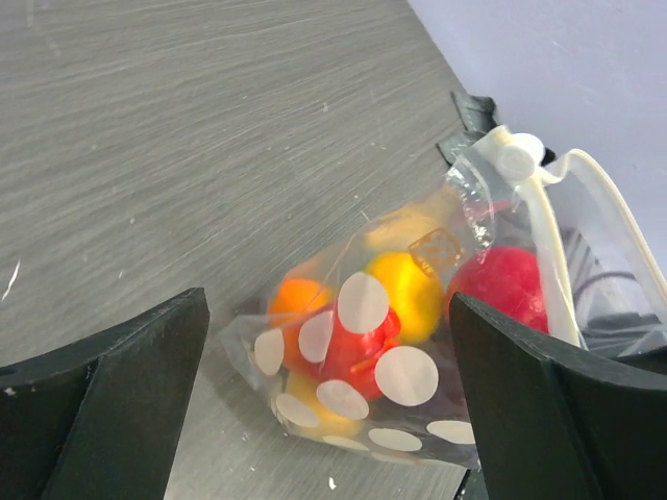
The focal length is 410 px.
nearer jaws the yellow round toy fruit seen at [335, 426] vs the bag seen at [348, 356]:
bag
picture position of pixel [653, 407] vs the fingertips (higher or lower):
lower
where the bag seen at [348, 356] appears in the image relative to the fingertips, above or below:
below
